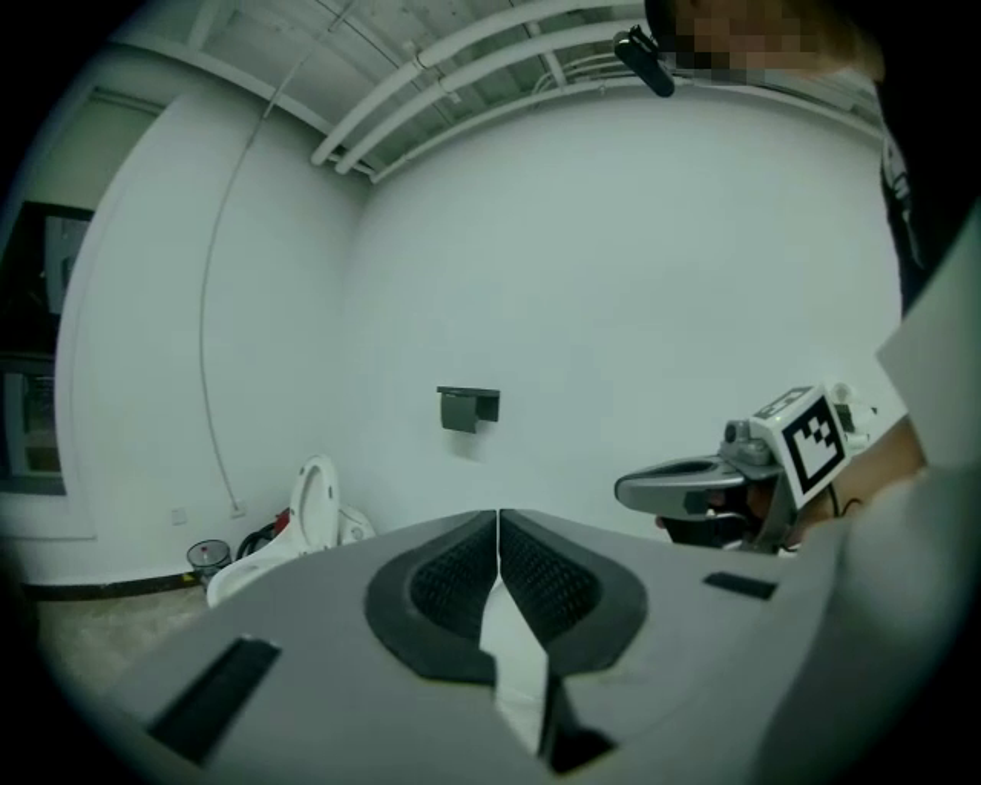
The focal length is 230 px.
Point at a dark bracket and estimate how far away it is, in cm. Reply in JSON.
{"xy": [469, 407], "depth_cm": 65.1}
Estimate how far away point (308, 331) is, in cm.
110.9
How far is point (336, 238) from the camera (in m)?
1.167
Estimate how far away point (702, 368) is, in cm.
46.2
